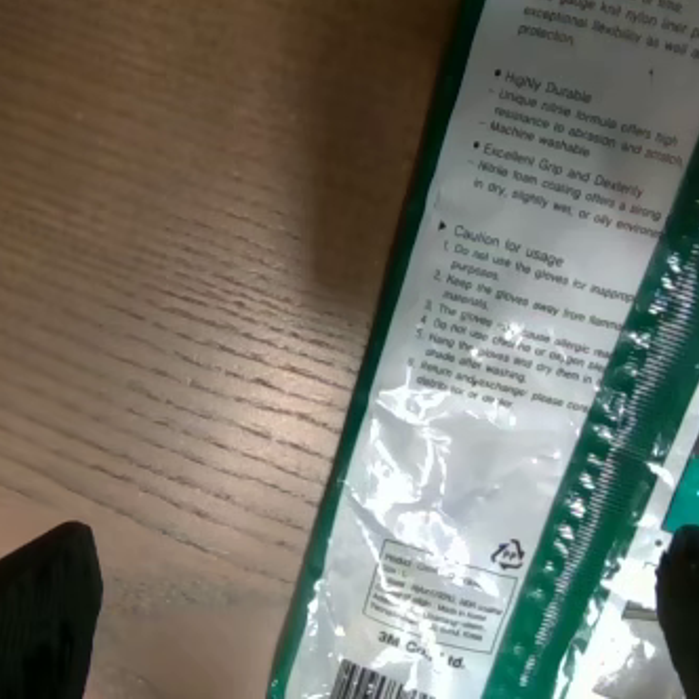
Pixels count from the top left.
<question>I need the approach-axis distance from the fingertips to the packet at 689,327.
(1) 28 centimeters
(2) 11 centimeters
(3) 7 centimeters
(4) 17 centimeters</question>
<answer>3</answer>
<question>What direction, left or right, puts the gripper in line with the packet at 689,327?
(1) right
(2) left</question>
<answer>1</answer>
